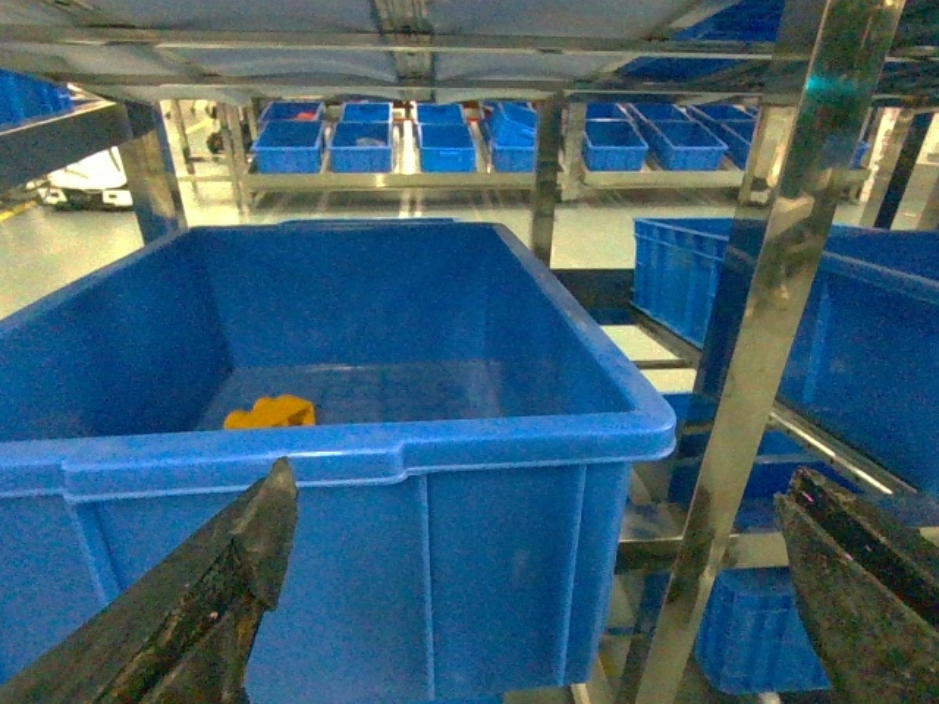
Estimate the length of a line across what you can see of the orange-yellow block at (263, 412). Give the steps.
Physical span ≈ 7.6 cm
Opposite edges: (228, 415), (315, 408)
Apparent span = √((315 - 228)² + (415 - 408)²) = 87 px
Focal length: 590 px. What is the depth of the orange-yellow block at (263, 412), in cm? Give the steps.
Distance = focal length × physical span / apparent span = 590 × 7.6 / 87 = 51.5 cm
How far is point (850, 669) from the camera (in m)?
0.083
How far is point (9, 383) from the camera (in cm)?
33.6
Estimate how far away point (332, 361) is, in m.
0.703
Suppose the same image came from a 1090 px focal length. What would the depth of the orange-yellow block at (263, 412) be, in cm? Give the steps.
Distance = focal length × physical span / apparent span = 1090 × 7.6 / 87 = 95.2 cm
